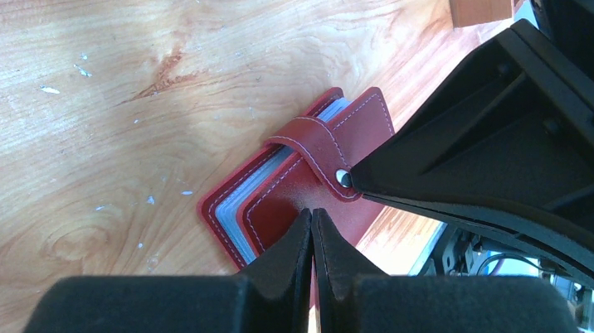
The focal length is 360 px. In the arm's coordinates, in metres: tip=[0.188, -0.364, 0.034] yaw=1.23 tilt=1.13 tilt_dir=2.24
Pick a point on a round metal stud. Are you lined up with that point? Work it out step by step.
Round metal stud: at (342, 175)
Where the gripper would land if lowered vertically: (311, 215)
Error right in the image ≈ 0.015 m
Error up in the image ≈ 0.017 m
Image right, in the arm's axes = (cos(yaw), sin(yaw)) = (cos(1.23), sin(1.23)) = (0.334, 0.942)
Image up, in the arm's axes = (-sin(yaw), cos(yaw)) = (-0.942, 0.334)
Move = error right × image right + error up × image up = 0.015 × (0.334, 0.942) + 0.017 × (-0.942, 0.334) = (-0.011, 0.020) m
New position = tip + move = (0.188, -0.364) + (-0.011, 0.020) = (0.177, -0.344) m
Distance to move = √((-0.011)² + 0.020²) = 0.023 m
Lined up (within 0.02 m)? 0.023 ≥ 0.02, so no
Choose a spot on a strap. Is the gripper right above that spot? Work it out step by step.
Strap: at (305, 134)
Where the gripper would land if lowered vertically: (311, 215)
Error right in the image ≈ 0.001 m
Error up in the image ≈ 0.033 m
Image right, in the arm's axes = (cos(yaw), sin(yaw)) = (cos(1.23), sin(1.23)) = (0.334, 0.942)
Image up, in the arm's axes = (-sin(yaw), cos(yaw)) = (-0.942, 0.334)
Move = error right × image right + error up × image up = 0.001 × (0.334, 0.942) + 0.033 × (-0.942, 0.334) = (-0.031, 0.012) m
New position = tip + move = (0.188, -0.364) + (-0.031, 0.012) = (0.157, -0.352) m
Distance to move = √((-0.031)² + 0.012²) = 0.033 m
Lined up (within 0.02 m)? 0.033 ≥ 0.02, so no
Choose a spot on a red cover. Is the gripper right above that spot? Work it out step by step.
Red cover: at (329, 144)
Where the gripper would land if lowered vertically: (311, 215)
Error right in the image ≈ 0.010 m
Error up in the image ≈ 0.030 m
Image right, in the arm's axes = (cos(yaw), sin(yaw)) = (cos(1.23), sin(1.23)) = (0.334, 0.942)
Image up, in the arm's axes = (-sin(yaw), cos(yaw)) = (-0.942, 0.334)
Move = error right × image right + error up × image up = 0.010 × (0.334, 0.942) + 0.030 × (-0.942, 0.334) = (-0.025, 0.019) m
New position = tip + move = (0.188, -0.364) + (-0.025, 0.019) = (0.163, -0.345) m
Distance to move = √((-0.025)² + 0.019²) = 0.031 m
Lined up (within 0.02 m)? 0.031 ≥ 0.02, so no
